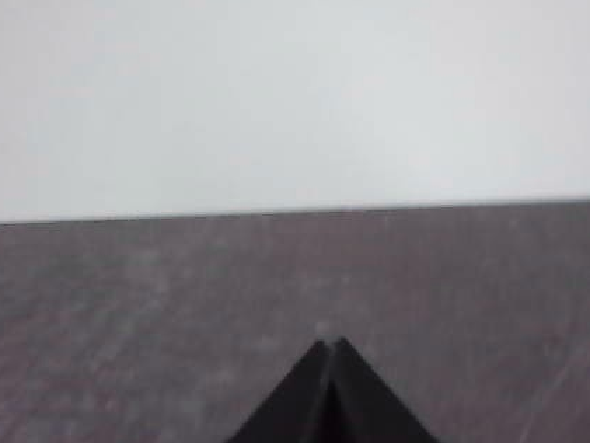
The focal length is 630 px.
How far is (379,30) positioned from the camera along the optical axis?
2.229 ft

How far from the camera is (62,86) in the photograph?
0.748 meters

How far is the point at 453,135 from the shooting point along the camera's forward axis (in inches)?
28.03

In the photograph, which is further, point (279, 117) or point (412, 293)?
point (279, 117)

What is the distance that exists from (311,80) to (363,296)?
11.04 inches

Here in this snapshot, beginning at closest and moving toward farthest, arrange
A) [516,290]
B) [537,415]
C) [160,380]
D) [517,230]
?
[537,415], [160,380], [516,290], [517,230]

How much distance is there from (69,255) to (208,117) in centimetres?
21.7

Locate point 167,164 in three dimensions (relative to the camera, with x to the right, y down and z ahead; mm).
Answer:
(-153, -69, 770)

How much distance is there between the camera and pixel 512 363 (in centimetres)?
43.3

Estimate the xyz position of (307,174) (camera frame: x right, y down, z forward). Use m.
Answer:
(0.015, -0.056, 0.752)

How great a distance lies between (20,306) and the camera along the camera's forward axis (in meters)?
0.587

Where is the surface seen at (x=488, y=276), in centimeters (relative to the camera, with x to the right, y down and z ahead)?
(17.5, 5.0, 56.4)

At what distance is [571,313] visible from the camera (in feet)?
1.602

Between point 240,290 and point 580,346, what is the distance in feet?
0.944

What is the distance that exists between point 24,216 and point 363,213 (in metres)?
0.428

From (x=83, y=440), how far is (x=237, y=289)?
21.2 centimetres

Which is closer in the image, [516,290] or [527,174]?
[516,290]

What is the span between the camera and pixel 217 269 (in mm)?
628

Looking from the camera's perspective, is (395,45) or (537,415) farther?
(395,45)

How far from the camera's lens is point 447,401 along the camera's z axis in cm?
39.9

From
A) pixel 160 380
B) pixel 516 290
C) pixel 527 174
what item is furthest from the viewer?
pixel 527 174

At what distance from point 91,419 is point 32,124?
18.33 inches

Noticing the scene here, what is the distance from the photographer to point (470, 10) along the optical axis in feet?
2.169
